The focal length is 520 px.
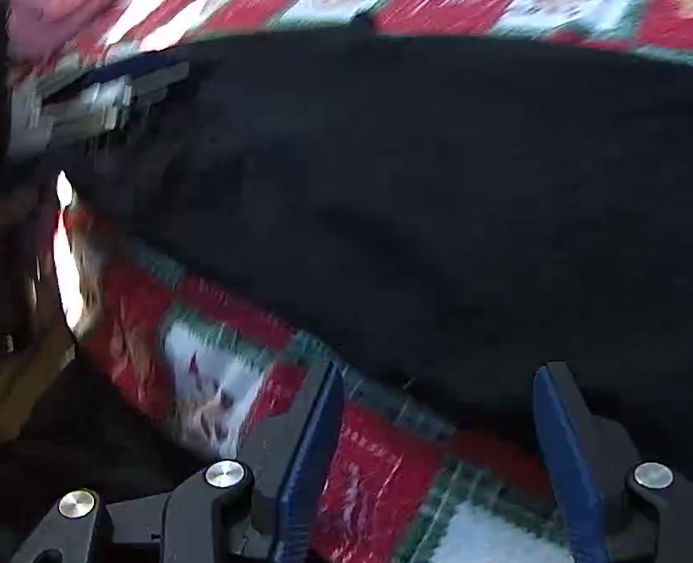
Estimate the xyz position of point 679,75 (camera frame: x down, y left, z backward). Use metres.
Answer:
(-0.077, -0.124, -0.155)

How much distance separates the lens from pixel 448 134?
197 mm

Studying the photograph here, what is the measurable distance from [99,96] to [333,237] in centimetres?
17.2

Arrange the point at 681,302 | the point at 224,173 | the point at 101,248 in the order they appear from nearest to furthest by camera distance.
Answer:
the point at 681,302
the point at 224,173
the point at 101,248

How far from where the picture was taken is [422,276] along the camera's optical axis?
0.174 metres

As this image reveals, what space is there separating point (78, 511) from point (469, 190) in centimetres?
15.6

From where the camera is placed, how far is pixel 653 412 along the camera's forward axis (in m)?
0.119

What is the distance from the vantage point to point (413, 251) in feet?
0.592

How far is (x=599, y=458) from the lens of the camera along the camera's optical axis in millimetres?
77

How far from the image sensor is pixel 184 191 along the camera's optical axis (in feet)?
0.886

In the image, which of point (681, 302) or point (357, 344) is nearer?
point (681, 302)

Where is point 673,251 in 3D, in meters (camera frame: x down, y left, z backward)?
(-0.008, -0.097, -0.133)

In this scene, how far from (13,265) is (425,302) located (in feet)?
0.896

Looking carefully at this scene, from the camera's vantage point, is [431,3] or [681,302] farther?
[431,3]

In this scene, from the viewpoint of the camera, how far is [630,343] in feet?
0.425

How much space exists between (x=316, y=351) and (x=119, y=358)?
0.505 feet

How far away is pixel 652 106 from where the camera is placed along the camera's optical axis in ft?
0.516

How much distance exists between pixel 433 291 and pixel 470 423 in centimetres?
4.5

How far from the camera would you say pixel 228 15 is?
409 mm

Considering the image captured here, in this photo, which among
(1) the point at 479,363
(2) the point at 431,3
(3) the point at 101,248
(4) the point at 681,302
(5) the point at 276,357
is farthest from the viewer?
(3) the point at 101,248

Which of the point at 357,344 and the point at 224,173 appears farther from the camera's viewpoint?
the point at 224,173

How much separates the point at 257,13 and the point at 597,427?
403 mm

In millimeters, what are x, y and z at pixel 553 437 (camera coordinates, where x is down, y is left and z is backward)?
(32, -39, -93)
